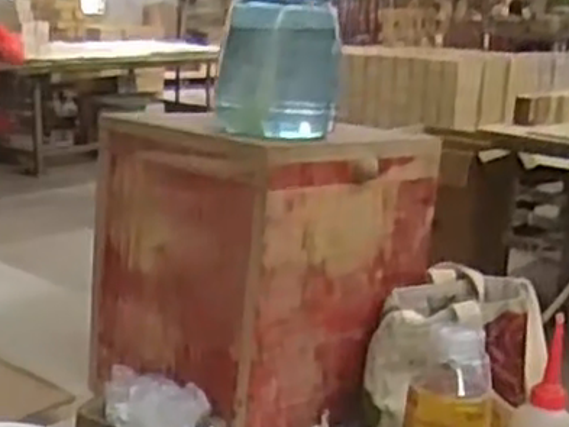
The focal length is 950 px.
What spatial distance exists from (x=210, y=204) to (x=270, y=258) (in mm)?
78

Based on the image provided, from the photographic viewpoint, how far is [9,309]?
150.7 centimetres

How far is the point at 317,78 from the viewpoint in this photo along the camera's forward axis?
89.7 cm

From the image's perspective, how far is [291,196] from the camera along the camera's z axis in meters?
0.856

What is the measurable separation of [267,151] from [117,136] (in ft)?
0.692

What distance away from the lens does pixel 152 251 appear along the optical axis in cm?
94.4

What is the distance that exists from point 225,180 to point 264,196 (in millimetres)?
48

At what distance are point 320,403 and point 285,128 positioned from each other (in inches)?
10.95

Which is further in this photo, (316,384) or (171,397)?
(316,384)

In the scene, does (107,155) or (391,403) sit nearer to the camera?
(391,403)

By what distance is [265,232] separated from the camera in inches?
32.98

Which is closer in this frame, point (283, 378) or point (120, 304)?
point (283, 378)

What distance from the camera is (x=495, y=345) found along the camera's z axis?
2.947 ft

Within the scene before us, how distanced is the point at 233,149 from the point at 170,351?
0.219 metres

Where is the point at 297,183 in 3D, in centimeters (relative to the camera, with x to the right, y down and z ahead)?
(1.1, -2.7, 85.7)

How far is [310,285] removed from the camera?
0.897 m

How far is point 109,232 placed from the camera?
3.235ft

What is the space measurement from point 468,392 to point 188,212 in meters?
0.307

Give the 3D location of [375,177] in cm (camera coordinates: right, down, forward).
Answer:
(8.6, -3.4, 92.0)

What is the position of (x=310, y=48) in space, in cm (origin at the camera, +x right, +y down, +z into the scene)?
(2.3, -15.1, 89.1)

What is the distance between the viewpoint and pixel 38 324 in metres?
1.511
